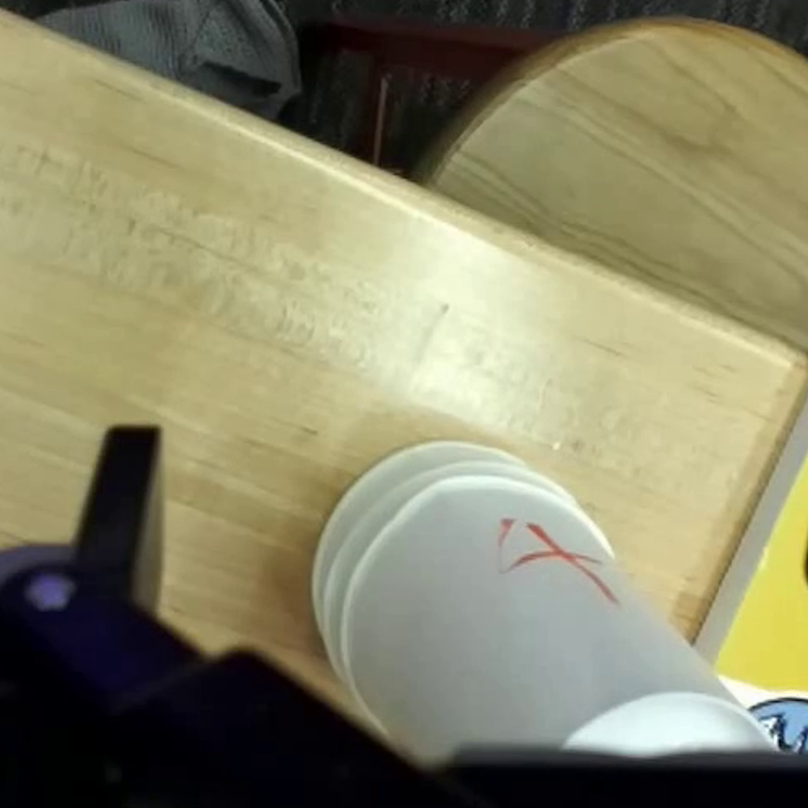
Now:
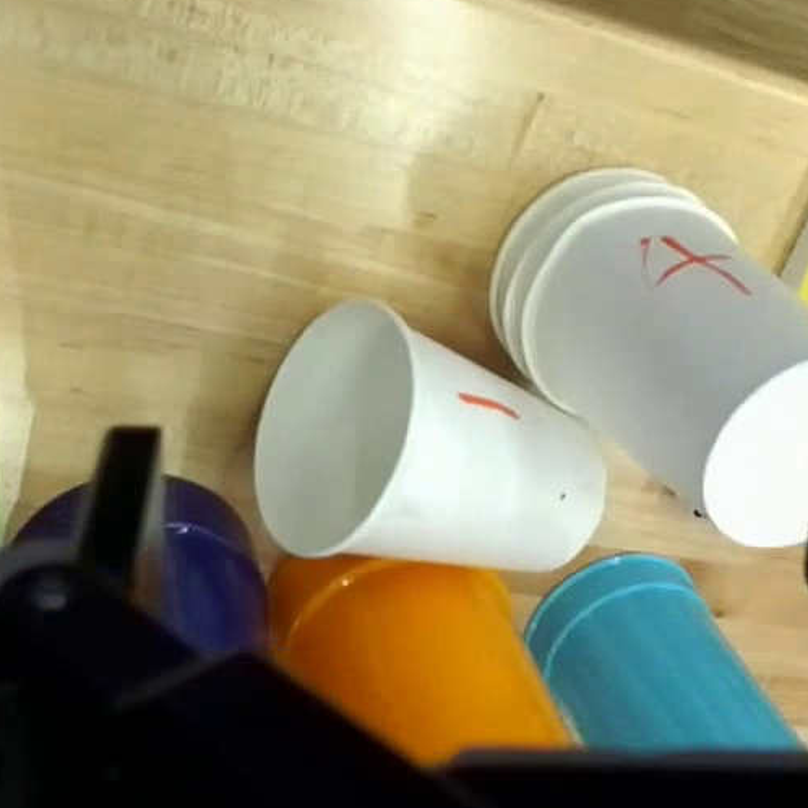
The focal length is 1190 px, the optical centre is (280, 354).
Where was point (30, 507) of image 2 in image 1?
out of view
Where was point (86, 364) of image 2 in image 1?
out of view
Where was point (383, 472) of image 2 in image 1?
hidden
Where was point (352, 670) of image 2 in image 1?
out of view
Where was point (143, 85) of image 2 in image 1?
out of view
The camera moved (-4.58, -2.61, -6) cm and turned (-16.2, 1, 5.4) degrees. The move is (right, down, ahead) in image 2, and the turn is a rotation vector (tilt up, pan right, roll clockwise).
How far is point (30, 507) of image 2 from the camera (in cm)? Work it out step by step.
Match in image 1: out of view, so can't triangulate
Estimated depth ~ 39.0 cm
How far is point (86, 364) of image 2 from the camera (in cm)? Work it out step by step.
Match in image 1: out of view, so can't triangulate
Estimated depth ~ 36.8 cm
